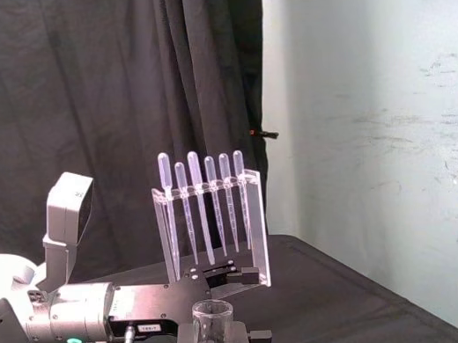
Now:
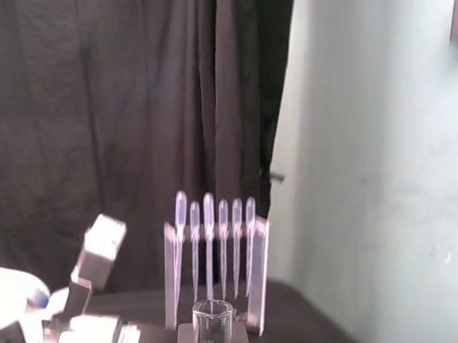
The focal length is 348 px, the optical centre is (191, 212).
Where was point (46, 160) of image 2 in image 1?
[34, 156]
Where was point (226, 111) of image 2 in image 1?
[206, 73]
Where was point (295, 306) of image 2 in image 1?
[302, 256]
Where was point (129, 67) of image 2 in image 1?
[100, 46]
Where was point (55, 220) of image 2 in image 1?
hidden
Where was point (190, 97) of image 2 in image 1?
[167, 66]
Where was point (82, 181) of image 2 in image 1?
hidden
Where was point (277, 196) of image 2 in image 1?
[273, 155]
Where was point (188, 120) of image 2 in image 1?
[170, 91]
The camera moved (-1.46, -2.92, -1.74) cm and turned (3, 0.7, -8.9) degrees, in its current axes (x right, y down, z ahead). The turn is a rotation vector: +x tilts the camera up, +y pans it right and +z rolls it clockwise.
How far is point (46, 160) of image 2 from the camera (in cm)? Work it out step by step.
In image 1: (34, 156)
Lens distortion: small
Without the rotation = (34, 156) rotated by (-3, -0.7, 8.9) degrees = (39, 150)
Disparity in y = 150 − 160 = -10 px
Pixels from centre = 150 − 212 = -62 px
Depth = (focal length × move down − pixels from centre × move ahead) / disparity = (348 × (-2.92) − (-62) × (-1.74)) / (-10) = (-1016.16 − 107.88) / (-10) = -1124.04 / (-10) = 112.4 cm
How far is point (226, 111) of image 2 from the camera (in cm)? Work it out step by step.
In image 1: (206, 73)
Lens distortion: small
Without the rotation = (206, 73) rotated by (-3, -0.7, 8.9) degrees = (221, 97)
Disparity in y = 97 − 111 = -14 px
Pixels from centre = 97 − 212 = -115 px
Depth = (focal length × move down − pixels from centre × move ahead) / disparity = (348 × (-2.92) − (-115) × (-1.74)) / (-14) = (-1016.16 − 200.1) / (-14) = -1216.26 / (-14) = 86.9 cm
